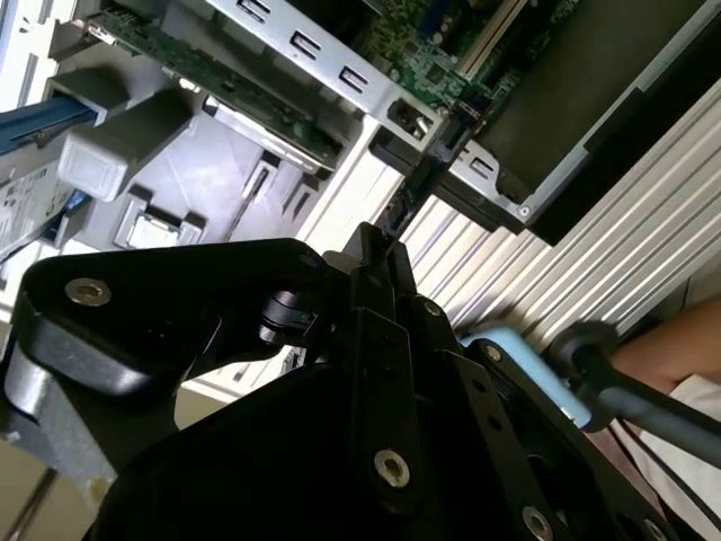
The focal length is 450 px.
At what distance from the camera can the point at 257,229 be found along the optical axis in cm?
38.9

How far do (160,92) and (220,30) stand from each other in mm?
63

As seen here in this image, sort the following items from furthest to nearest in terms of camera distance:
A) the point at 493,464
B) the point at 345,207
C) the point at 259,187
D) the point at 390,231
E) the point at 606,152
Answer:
the point at 345,207, the point at 259,187, the point at 606,152, the point at 390,231, the point at 493,464

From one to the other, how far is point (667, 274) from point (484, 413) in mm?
478

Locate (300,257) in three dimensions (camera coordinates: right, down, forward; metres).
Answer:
(-0.014, -0.003, 0.109)

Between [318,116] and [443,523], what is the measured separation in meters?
0.317

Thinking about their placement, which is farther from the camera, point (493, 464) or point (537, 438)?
point (537, 438)

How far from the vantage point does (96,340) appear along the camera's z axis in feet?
0.213

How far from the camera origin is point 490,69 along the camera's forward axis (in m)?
0.322

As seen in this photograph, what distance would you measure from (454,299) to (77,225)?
343 mm

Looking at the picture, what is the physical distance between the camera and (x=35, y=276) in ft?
0.225

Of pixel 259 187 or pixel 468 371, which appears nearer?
pixel 468 371

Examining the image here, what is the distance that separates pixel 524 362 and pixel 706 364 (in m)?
0.297

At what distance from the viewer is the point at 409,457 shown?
0.066m

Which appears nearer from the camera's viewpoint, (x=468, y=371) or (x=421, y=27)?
(x=468, y=371)

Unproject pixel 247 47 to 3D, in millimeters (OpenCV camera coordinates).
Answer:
(-81, -160, 320)

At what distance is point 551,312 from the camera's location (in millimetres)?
468

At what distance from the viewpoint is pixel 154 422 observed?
6.9 cm

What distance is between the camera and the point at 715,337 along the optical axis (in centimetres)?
57.5

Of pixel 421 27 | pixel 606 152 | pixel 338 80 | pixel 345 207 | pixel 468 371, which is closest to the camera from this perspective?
pixel 468 371

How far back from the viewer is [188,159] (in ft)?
1.158

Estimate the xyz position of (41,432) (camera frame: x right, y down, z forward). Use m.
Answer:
(-0.054, 0.028, 0.075)

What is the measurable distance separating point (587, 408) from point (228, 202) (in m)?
0.465
